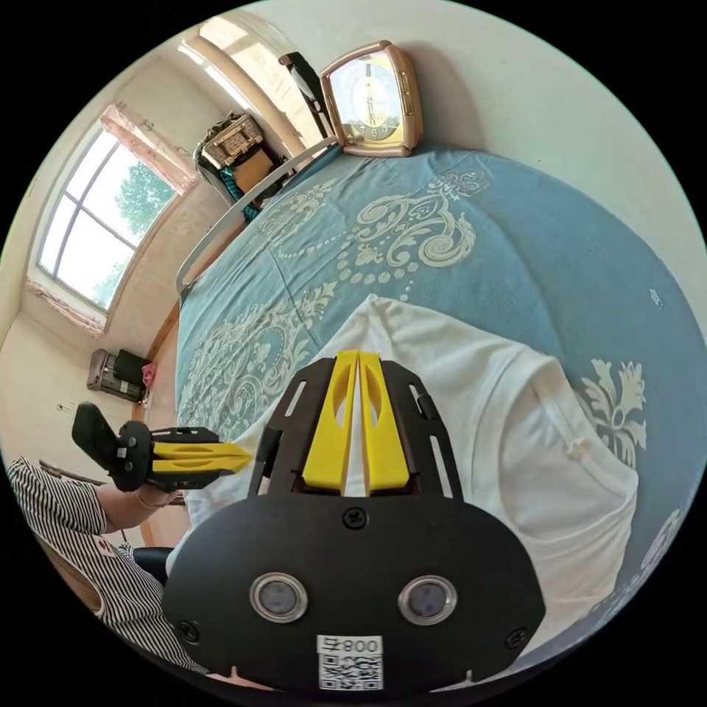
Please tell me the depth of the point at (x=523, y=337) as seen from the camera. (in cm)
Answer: Somewhere near 18.6cm.
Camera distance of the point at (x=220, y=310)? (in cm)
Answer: Its depth is about 50.0cm.
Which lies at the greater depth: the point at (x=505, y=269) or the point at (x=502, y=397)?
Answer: The point at (x=505, y=269) is deeper.
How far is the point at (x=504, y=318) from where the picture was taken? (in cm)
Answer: Somewhere near 20.2cm.
